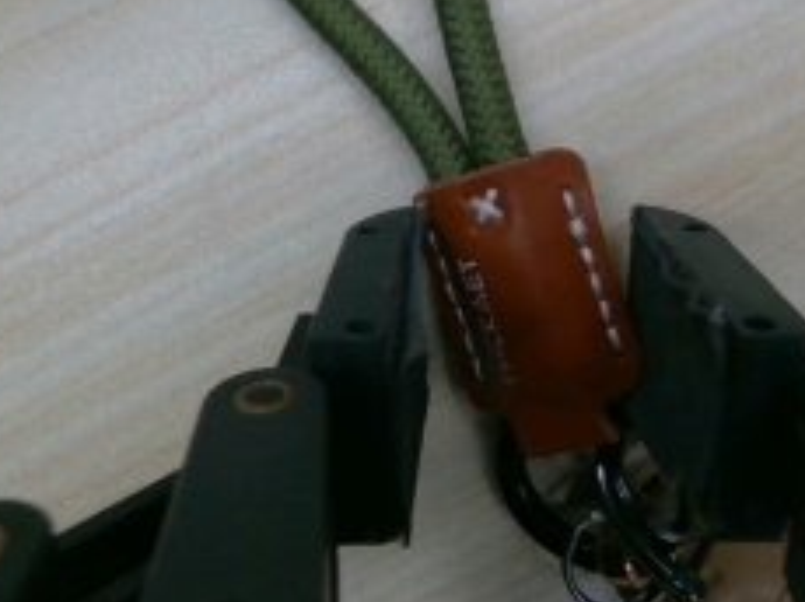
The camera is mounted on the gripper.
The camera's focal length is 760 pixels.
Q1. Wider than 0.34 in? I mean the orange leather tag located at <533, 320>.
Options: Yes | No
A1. Yes

